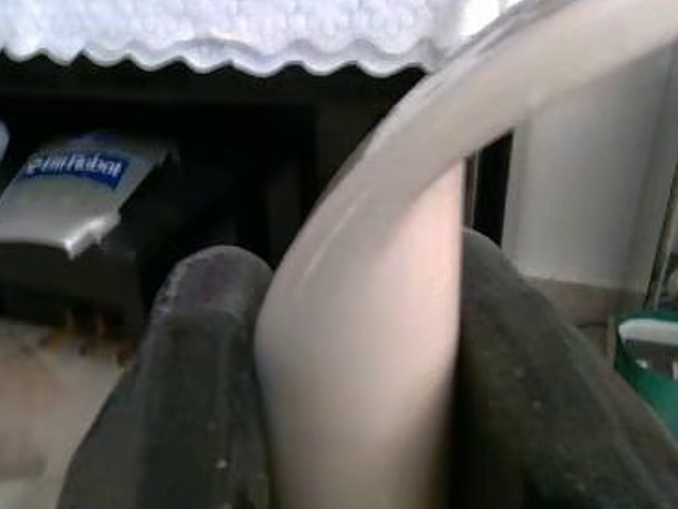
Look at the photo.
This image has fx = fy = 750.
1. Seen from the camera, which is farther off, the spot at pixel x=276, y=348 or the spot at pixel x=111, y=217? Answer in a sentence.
The spot at pixel x=111, y=217, it's more distant.
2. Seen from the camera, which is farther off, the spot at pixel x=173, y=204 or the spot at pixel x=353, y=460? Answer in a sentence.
The spot at pixel x=173, y=204, it's more distant.
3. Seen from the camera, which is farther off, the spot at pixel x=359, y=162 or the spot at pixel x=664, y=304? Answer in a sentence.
The spot at pixel x=664, y=304, it's more distant.
